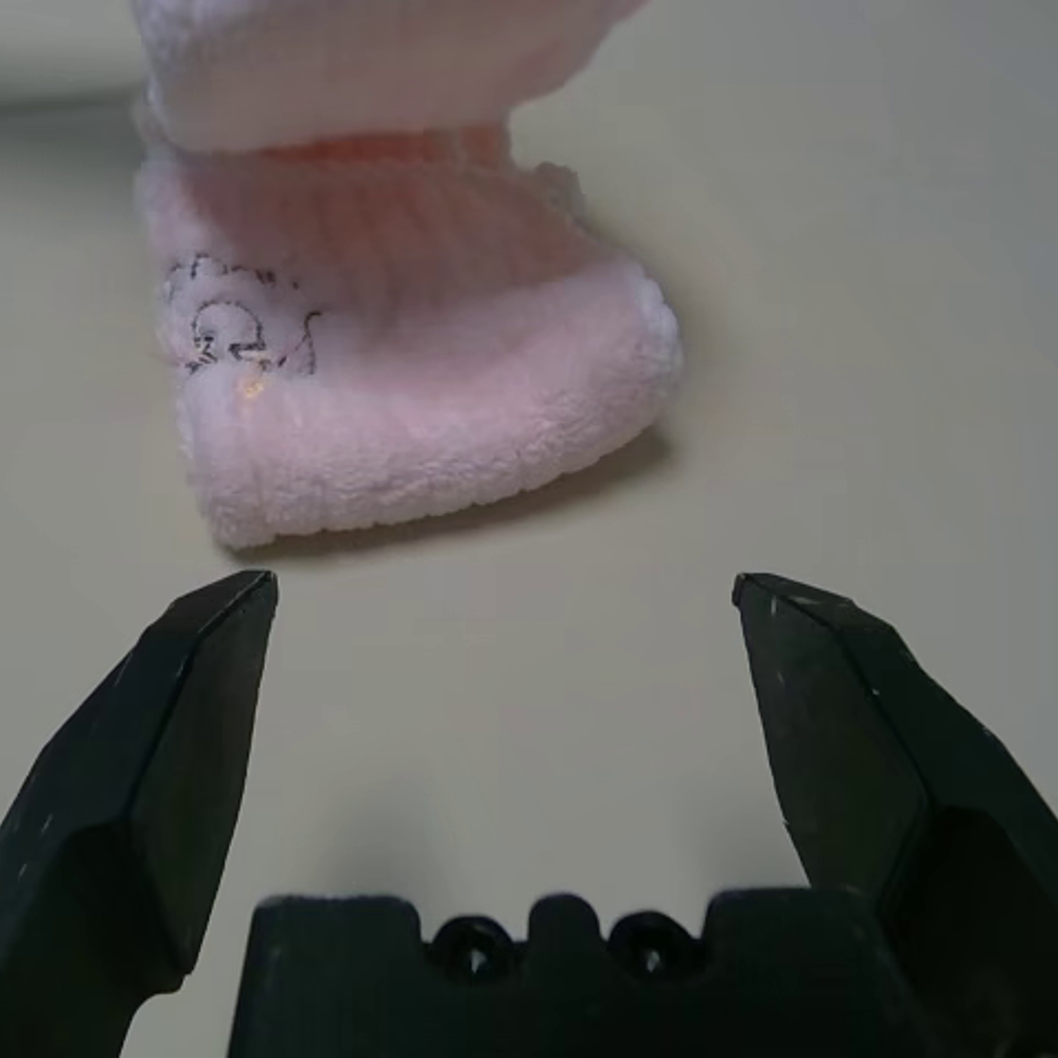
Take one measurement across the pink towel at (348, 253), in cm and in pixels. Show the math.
True size ≈ 12.1 cm
Opposite edges: (167, 277), (578, 223)
Size in the image = √((578 − 167)² + (277 − 223)²) = 415 px
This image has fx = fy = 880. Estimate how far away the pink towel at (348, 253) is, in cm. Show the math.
Depth = focal length × true size / size in the image = 880 × 12.1 / 415 = 25.7 cm
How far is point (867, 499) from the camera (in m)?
0.254
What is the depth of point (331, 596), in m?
0.211
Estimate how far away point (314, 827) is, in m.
0.177
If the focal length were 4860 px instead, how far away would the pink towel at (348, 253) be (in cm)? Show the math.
Depth = focal length × true size / size in the image = 4860 × 12.1 / 415 = 141.7 cm
